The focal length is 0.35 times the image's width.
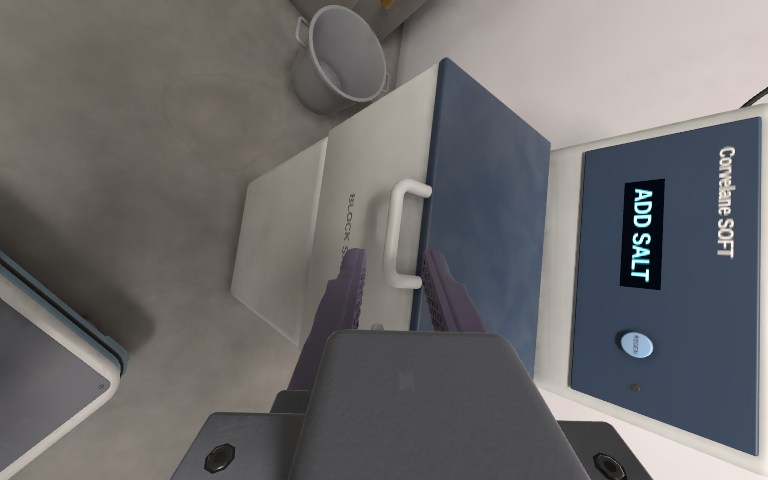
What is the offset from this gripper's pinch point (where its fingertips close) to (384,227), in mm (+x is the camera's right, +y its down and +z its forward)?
(-5, -26, 128)

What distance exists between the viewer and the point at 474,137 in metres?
0.287

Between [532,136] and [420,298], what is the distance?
266 mm

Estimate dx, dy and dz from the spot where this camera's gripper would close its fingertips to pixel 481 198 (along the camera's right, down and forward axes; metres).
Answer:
(0.094, -0.056, 0.127)

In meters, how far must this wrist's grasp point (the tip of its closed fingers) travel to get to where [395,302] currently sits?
0.108

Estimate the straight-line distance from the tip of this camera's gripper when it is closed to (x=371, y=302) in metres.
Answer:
0.138

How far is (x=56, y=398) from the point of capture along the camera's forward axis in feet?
1.558

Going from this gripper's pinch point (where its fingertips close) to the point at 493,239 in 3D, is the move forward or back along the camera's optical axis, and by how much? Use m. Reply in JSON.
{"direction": "forward", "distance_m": 0.142}

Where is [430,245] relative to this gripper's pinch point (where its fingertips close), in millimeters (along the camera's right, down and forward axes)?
(35, -8, 81)

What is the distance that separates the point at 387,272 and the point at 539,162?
0.920ft

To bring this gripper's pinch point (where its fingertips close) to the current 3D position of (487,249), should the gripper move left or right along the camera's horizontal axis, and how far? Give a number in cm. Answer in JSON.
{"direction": "right", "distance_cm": 10.3}

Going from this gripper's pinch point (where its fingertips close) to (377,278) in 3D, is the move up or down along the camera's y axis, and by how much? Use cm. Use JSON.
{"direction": "down", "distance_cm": 2.6}

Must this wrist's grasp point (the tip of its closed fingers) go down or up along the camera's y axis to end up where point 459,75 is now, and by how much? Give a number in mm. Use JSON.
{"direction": "up", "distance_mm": 169}

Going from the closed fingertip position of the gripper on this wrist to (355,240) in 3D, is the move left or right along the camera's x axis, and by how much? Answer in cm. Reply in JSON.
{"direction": "left", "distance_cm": 3.9}

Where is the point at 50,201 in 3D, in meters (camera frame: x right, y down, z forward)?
(-0.714, -0.082, 0.616)

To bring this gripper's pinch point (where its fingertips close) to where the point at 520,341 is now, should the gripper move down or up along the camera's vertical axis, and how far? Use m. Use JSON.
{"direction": "down", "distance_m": 0.109}

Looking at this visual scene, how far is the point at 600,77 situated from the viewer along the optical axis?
0.611 m

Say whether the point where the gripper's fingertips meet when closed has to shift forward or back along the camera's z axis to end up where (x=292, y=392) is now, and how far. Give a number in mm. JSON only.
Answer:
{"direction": "back", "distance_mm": 97}

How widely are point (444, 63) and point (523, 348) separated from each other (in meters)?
0.328

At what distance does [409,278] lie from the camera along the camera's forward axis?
23.6 centimetres
